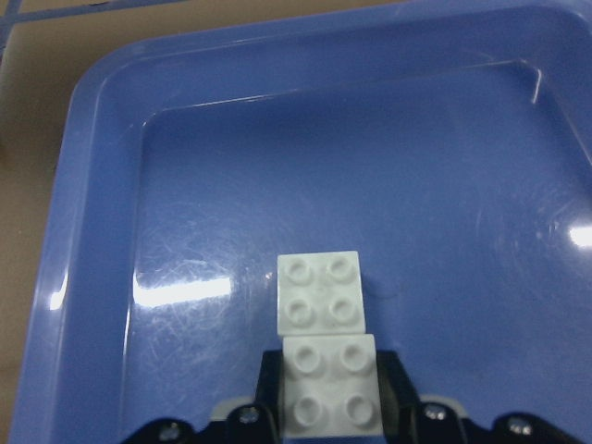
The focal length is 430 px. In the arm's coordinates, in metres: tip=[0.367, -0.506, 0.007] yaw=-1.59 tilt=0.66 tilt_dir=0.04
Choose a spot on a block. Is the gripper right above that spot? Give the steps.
Block: at (319, 284)
Going straight down, the gripper lands at: (329, 376)
Error right in the image: about -0.003 m
Error up in the image: about 0.031 m
Image right, in the arm's axes = (cos(yaw), sin(yaw)) = (cos(-1.59), sin(-1.59)) = (-0.019, -1.000)
Image up, in the arm's axes = (-sin(yaw), cos(yaw)) = (1.000, -0.019)
Move = error right * image right + error up * image up = -0.003 * (-0.019, -1.000) + 0.031 * (1.000, -0.019) = (0.031, 0.002) m
New position = tip + move = (0.367, -0.506) + (0.031, 0.002) = (0.398, -0.504) m
Length of the move = sqrt(0.031^2 + 0.002^2) = 0.031 m
Lined up (within 0.02 m)? 0.031 >= 0.02, so no
